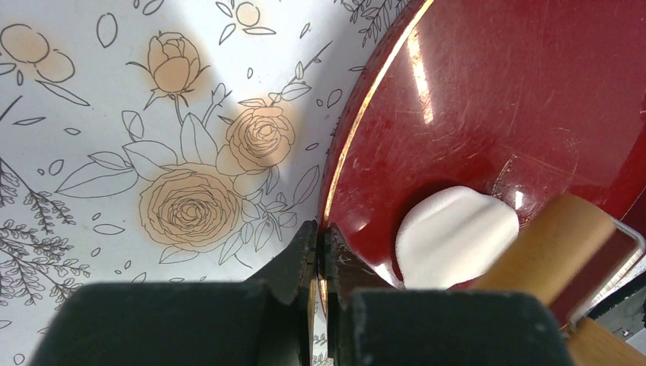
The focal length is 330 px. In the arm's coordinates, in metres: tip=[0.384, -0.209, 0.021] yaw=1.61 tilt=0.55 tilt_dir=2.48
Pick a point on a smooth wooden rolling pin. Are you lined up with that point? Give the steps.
Smooth wooden rolling pin: pixel (570, 229)
Spot straight below the gripper: (312, 216)
Gap right in the image ≈ 0.108 m
Gap up in the image ≈ -0.001 m
Image right, in the arm's axes = (cos(yaw), sin(yaw)) = (cos(1.61), sin(1.61)) = (-0.039, 0.999)
Image up, in the arm's axes = (-sin(yaw), cos(yaw)) = (-0.999, -0.039)
Move = gap right × image right + gap up × image up = 0.108 × (-0.039, 0.999) + (-0.001) × (-0.999, -0.039) = (-0.003, 0.108) m
New position = tip + move = (0.384, -0.209) + (-0.003, 0.108) = (0.381, -0.101) m
Length of the move = √((-0.003)² + 0.108²) = 0.108 m
Lined up (within 0.02 m)? 0.108 ≥ 0.02, so no
